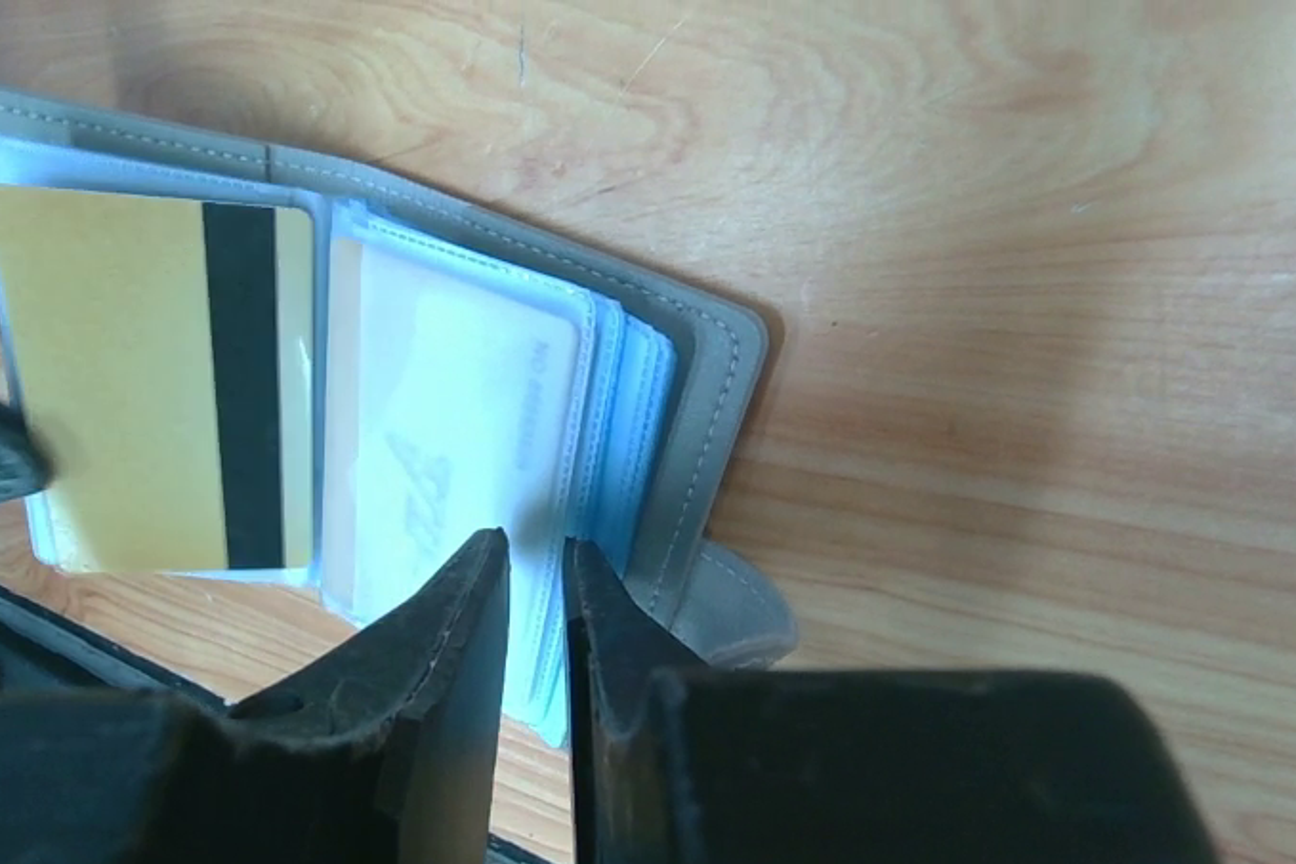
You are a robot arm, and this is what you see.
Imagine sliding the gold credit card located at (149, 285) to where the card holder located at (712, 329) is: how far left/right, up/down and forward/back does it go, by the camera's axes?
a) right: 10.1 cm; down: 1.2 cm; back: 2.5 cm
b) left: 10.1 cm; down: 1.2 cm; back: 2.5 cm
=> a
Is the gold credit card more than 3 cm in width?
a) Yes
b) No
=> a
